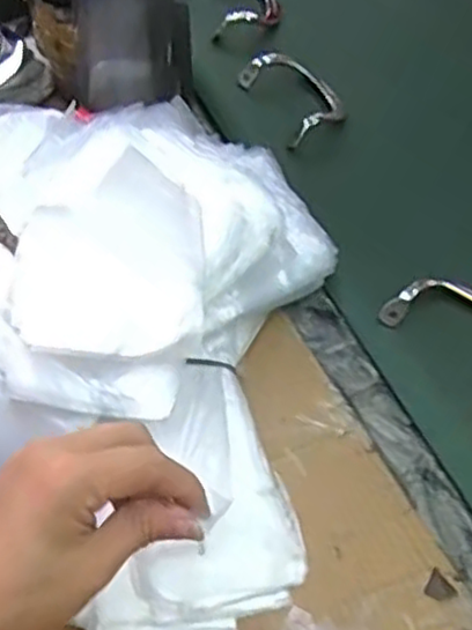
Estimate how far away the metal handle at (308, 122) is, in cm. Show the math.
Endpoints: (258, 53), (316, 127)
Real size: about 8.2 cm
Size in pixels = sqrt((316 - 258)^2 + (127 - 53)^2) = 94 px
Focal length: about 780 px
Depth = focal length * real size / size in pixels = 780 * 8.2 / 94 = 68.0 cm
